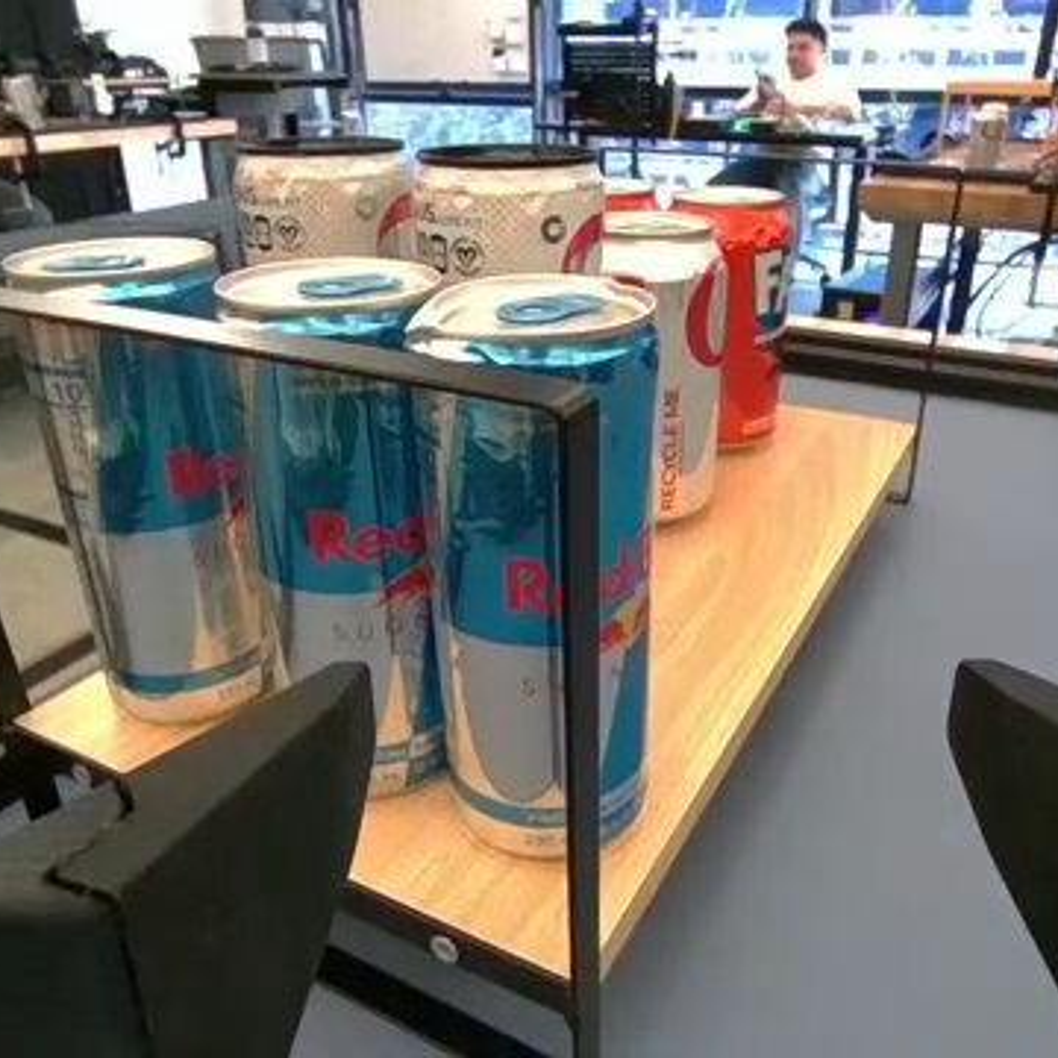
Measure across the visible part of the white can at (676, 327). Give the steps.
Physical size ≈ 12.1 cm
Edge pixels: (653, 213), (711, 495)
Size in the image = sqrt((711 - 653)^2 + (495 - 213)^2) = 288 px
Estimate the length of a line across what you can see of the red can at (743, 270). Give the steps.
Physical size ≈ 11.9 cm
Edge pixels: (727, 185), (773, 428)
Size in the image = sqrt((773 - 727)^2 + (428 - 185)^2) = 247 px
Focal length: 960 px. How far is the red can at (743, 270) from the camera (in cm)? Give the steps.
Depth = focal length * physical size / size in the image = 960 * 11.9 / 247 = 46.3 cm
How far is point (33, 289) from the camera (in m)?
0.228
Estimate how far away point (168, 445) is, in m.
0.247
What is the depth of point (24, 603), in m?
2.119
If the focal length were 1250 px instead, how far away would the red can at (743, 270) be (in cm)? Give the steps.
Depth = focal length * physical size / size in the image = 1250 * 11.9 / 247 = 60.2 cm
